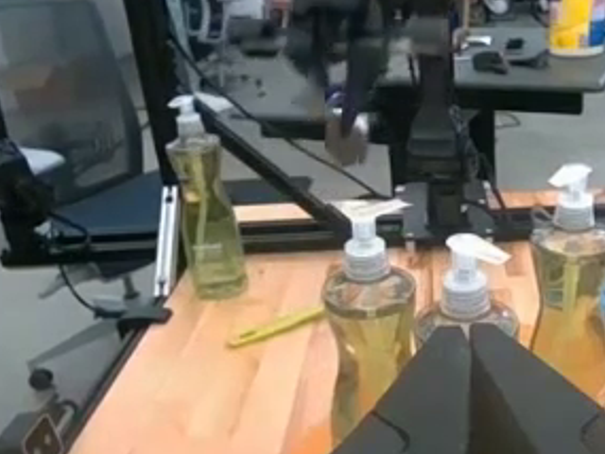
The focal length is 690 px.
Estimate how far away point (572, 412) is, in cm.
7.4
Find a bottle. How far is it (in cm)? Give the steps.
Pixel: (213, 251)
Opposite edges: (185, 95), (222, 298)
Apparent span = sqrt((222 - 185)**2 + (298 - 95)**2) = 206 px
Real span ~ 25.0 cm
Distance = focal length * real span / apparent span = 690 * 25.0 / 206 = 83.7 cm
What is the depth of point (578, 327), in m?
0.51
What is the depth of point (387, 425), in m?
0.07
